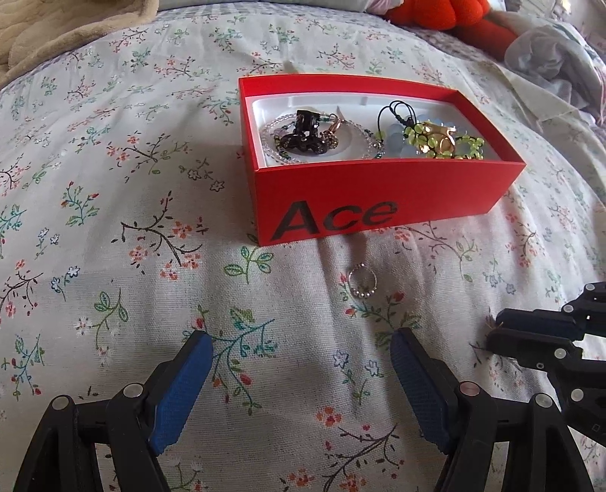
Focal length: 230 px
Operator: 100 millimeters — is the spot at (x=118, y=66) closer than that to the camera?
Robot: no
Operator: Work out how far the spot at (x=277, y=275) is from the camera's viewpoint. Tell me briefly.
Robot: Roughly 147 millimeters.
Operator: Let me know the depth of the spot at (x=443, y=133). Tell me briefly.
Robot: 134 millimeters.
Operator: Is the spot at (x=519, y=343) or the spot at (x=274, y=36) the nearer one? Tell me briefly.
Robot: The spot at (x=519, y=343) is closest.
